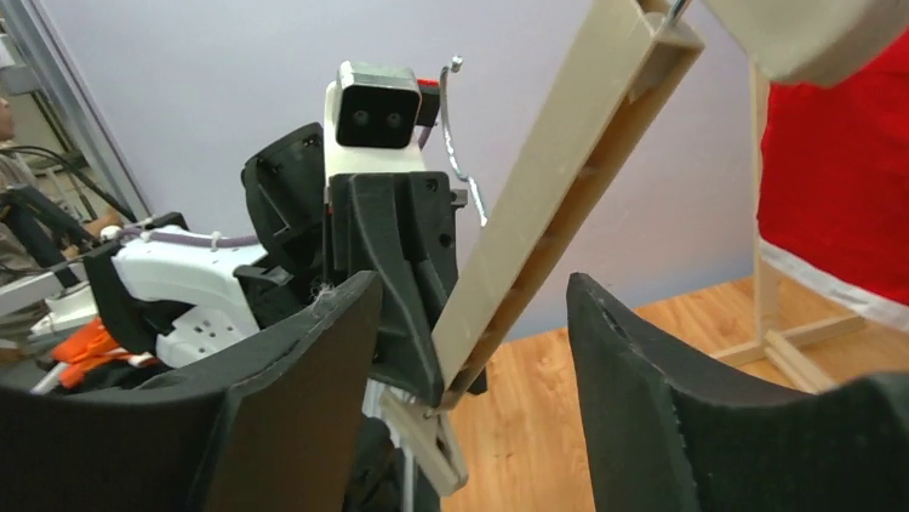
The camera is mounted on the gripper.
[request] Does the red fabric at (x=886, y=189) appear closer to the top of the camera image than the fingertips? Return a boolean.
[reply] true
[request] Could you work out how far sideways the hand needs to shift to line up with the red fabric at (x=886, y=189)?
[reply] 274 mm to the right
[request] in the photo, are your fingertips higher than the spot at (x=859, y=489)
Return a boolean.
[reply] true
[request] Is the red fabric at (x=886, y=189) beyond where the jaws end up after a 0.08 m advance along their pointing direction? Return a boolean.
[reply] true
